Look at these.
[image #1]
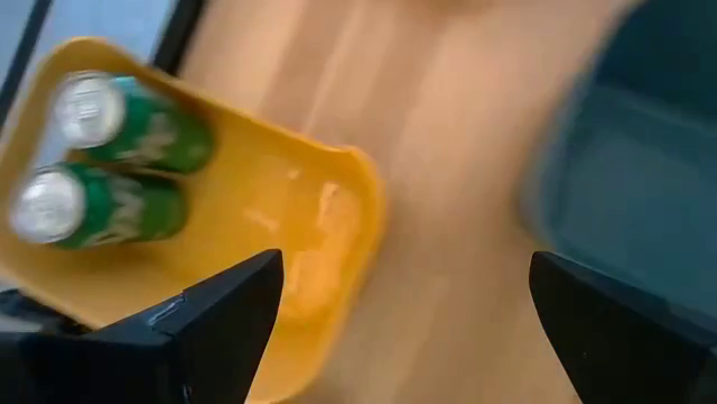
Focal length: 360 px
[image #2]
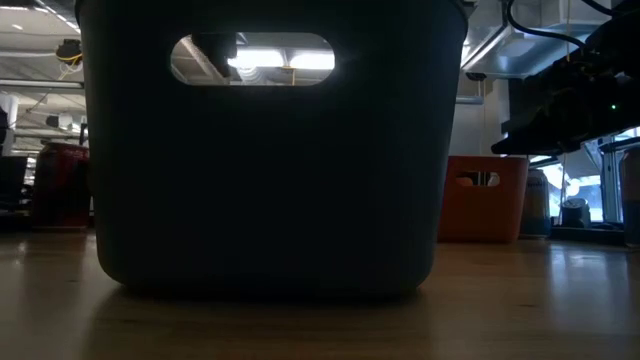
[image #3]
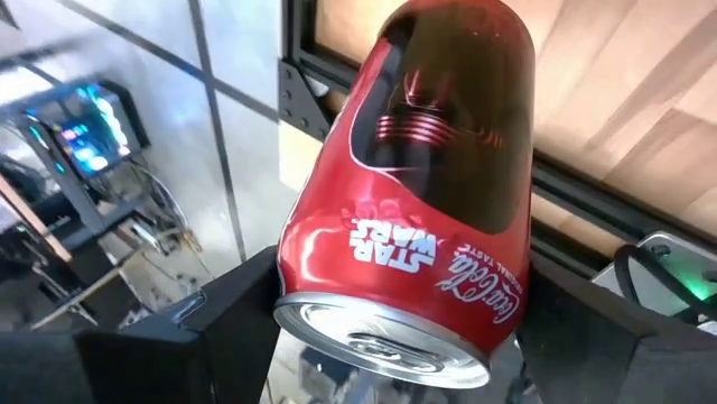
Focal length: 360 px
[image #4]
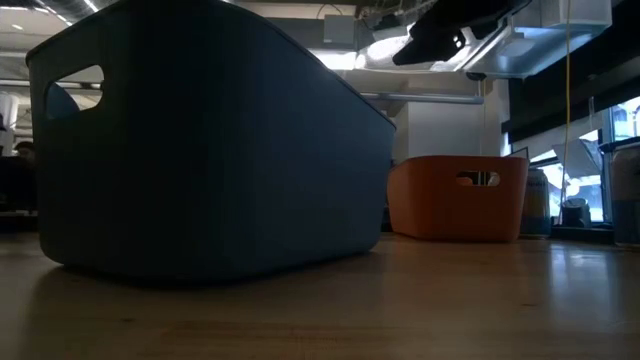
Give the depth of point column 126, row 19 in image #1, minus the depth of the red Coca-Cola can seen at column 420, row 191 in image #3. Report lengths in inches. 12.3
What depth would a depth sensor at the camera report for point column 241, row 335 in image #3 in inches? 2.7
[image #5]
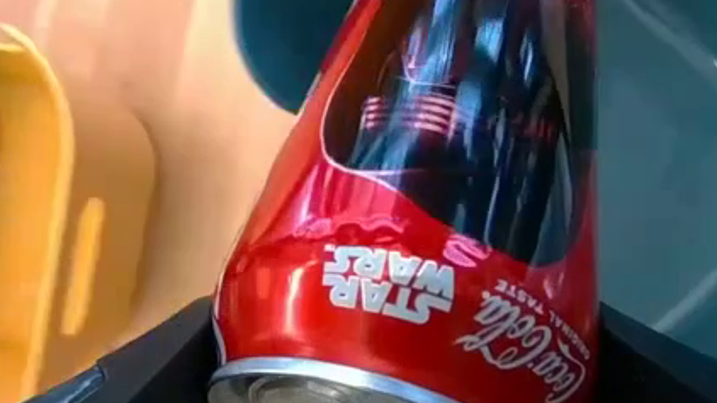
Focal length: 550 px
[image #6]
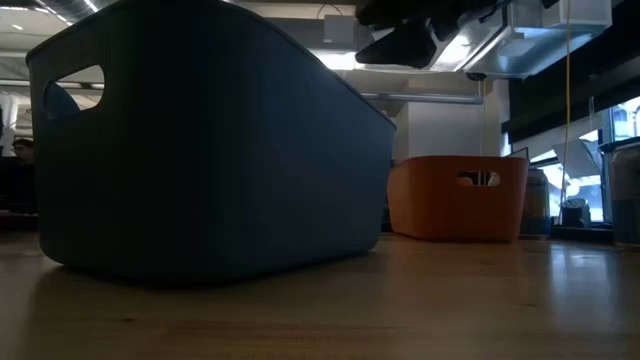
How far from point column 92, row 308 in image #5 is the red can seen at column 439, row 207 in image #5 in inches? 8.6
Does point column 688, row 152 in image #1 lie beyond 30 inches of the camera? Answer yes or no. No.
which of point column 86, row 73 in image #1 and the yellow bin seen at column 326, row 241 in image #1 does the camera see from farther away yellow bin seen at column 326, row 241 in image #1
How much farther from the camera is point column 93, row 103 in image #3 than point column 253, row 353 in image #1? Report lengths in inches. 90.4
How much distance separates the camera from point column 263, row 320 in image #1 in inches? 3.7
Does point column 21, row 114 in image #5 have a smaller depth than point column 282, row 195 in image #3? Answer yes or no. Yes.
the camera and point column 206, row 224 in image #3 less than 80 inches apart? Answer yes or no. No.
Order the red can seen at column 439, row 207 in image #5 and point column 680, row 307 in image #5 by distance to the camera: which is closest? red can seen at column 439, row 207 in image #5
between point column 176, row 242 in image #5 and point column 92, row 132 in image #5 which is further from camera point column 176, row 242 in image #5
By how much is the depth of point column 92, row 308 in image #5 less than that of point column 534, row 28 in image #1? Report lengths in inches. 4.0
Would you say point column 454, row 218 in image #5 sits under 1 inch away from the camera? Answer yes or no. No.
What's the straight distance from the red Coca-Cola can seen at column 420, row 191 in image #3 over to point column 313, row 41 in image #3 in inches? 10.2
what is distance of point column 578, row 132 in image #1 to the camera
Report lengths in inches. 12.9
